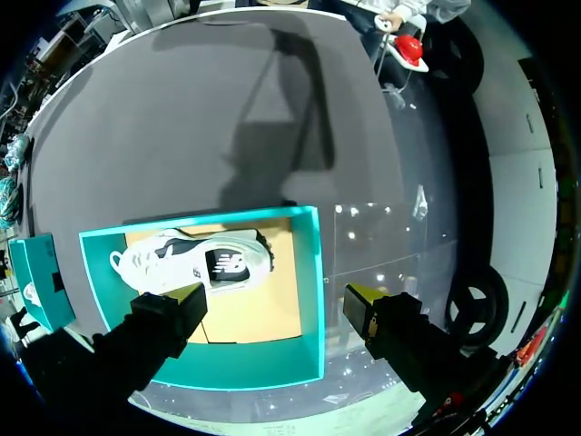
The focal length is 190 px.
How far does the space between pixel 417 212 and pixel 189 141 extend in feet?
1.807

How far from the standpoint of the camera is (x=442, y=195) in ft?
4.264

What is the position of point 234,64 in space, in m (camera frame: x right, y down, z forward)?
(-0.112, -0.345, 0.324)

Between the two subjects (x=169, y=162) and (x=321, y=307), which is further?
(x=169, y=162)

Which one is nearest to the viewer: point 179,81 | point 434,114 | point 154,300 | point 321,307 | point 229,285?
point 154,300

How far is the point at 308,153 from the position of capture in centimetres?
35.8

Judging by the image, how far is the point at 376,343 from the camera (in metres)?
0.068

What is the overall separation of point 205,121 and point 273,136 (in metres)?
0.142

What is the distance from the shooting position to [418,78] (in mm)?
1260

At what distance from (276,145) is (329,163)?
0.109 m

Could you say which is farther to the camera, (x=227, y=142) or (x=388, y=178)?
(x=388, y=178)

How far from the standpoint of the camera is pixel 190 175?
32.8 cm

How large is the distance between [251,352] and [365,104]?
607 mm

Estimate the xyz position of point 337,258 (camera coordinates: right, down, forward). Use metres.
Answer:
(0.109, 0.084, 0.377)

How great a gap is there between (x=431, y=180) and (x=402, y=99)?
0.753 meters

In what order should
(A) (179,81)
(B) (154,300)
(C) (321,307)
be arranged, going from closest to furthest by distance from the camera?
(B) (154,300) < (C) (321,307) < (A) (179,81)

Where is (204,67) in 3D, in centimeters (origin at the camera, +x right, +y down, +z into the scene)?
(-18.2, -34.4, 31.3)

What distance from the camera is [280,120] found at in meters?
0.347

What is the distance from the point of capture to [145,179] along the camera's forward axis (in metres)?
0.313

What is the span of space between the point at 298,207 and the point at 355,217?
208 mm

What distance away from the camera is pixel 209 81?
319 millimetres

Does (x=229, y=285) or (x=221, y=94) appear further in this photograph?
(x=221, y=94)

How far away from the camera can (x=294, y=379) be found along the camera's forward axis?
0.797 feet
